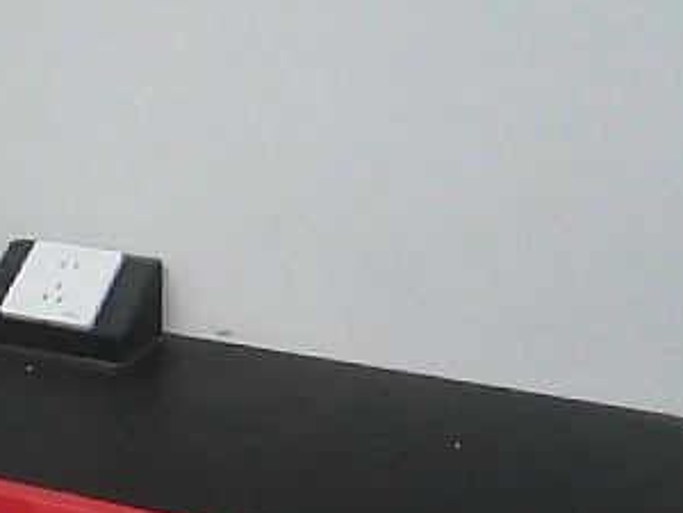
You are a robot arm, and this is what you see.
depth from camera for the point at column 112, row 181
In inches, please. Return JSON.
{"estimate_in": 37.8}

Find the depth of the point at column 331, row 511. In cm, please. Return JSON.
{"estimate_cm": 70.8}

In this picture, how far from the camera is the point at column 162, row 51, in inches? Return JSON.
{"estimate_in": 36.0}

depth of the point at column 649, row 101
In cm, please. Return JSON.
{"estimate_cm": 84.5}

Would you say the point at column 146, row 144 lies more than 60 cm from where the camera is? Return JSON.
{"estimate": true}

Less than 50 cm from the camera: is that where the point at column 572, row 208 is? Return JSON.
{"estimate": false}

